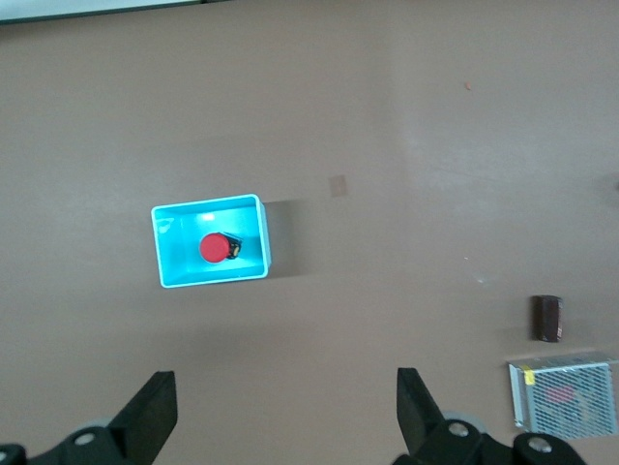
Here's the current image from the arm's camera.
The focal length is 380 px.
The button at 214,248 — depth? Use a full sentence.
Relative to the camera, the button at 214,248 sits at a depth of 474 mm.
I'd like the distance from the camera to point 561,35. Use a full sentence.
Point 561,35 lies at roughly 510 mm from the camera.
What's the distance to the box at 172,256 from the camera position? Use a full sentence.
The distance from the camera to the box at 172,256 comes out to 530 mm.
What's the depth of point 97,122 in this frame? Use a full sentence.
Point 97,122 has a depth from the camera of 559 mm.
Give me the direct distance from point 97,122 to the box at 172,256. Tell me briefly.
Straight-line distance, point 97,122 to the box at 172,256: 237 mm.
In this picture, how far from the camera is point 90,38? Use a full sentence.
Point 90,38 has a depth from the camera of 551 mm.
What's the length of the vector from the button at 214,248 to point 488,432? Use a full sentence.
The direct distance between the button at 214,248 and point 488,432 works out to 481 mm.
